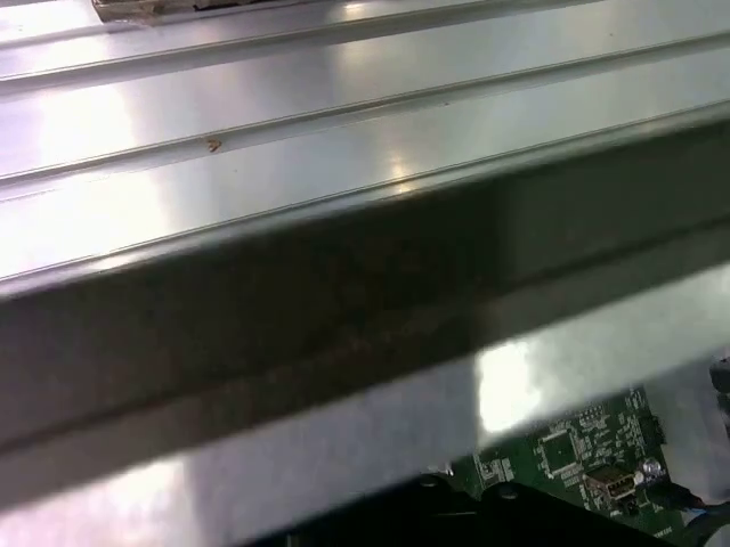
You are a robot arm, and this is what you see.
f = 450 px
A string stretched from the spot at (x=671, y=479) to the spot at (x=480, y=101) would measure 21.0 cm.
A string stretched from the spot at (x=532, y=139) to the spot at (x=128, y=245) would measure 19.4 cm.
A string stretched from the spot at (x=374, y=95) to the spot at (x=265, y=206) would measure 7.5 cm.
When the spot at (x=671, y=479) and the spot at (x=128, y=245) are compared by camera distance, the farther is the spot at (x=671, y=479).
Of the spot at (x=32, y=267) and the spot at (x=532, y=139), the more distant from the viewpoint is the spot at (x=532, y=139).
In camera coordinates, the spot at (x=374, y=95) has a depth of 21.3 cm.
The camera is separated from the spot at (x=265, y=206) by 19.9 cm.
